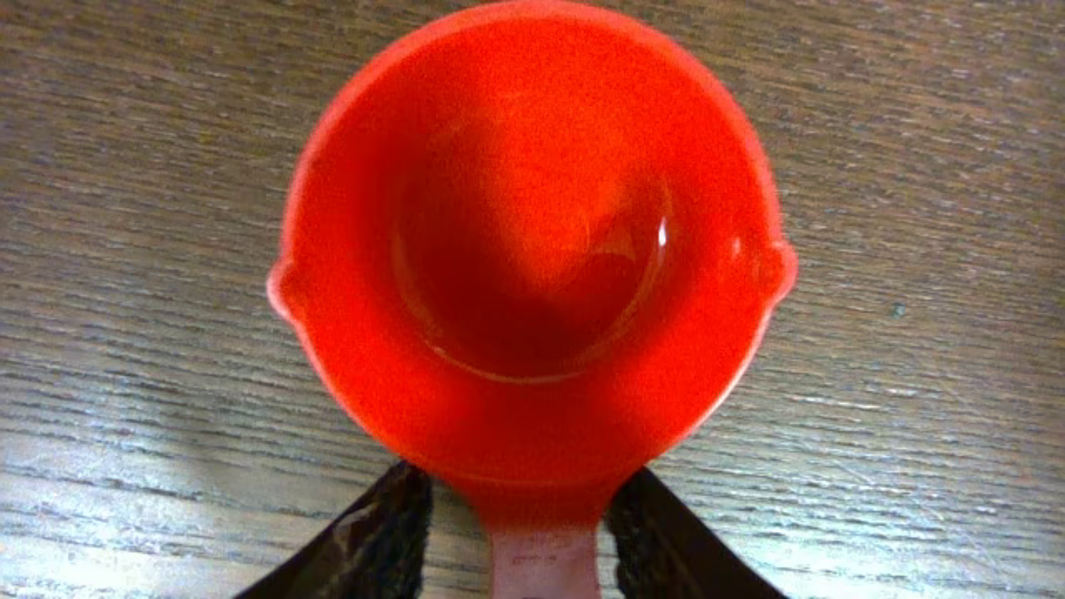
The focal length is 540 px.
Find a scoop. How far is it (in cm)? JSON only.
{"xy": [534, 273], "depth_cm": 9.1}
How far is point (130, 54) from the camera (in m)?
0.090
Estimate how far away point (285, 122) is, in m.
0.091
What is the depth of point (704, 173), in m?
0.080
